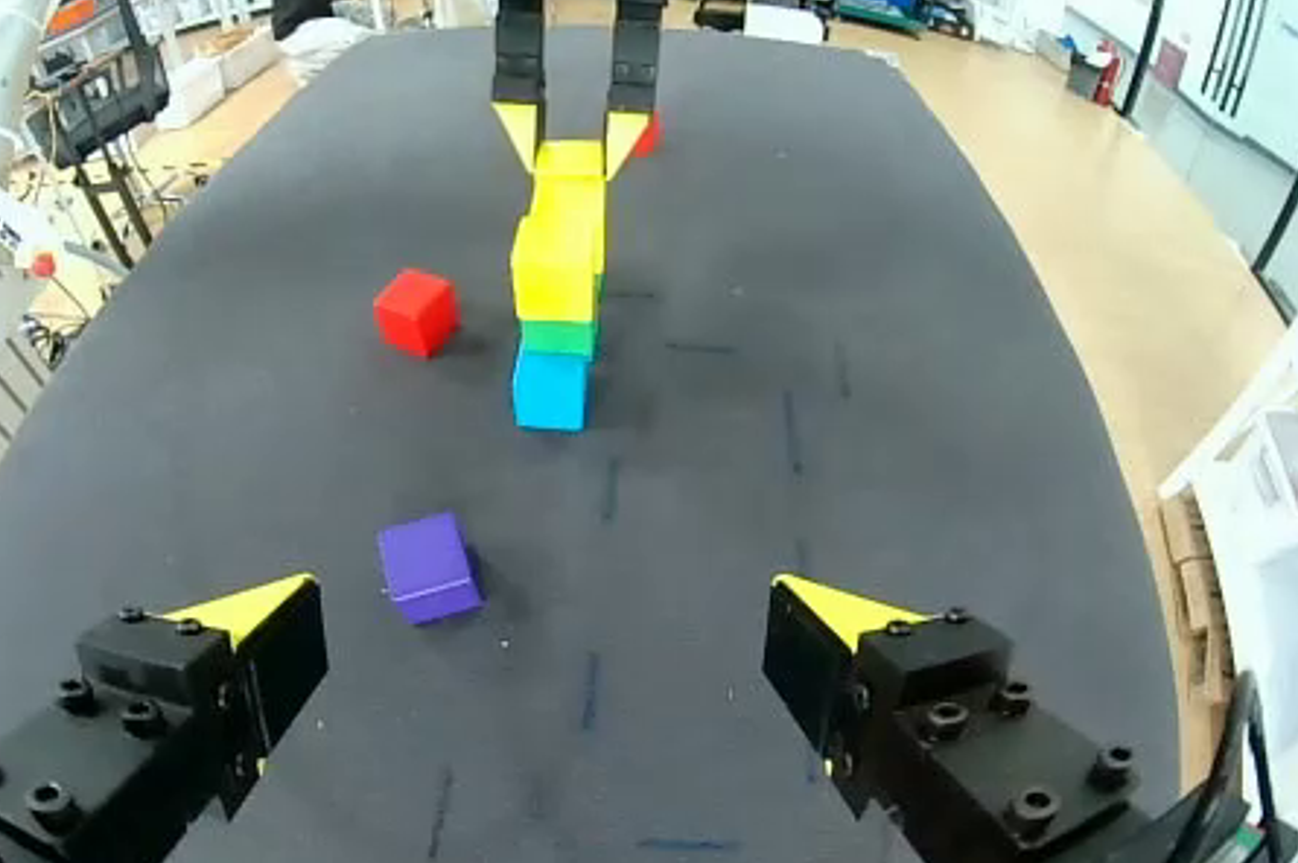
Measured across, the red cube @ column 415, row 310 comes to 4 cm.
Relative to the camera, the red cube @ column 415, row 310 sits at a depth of 30 cm.
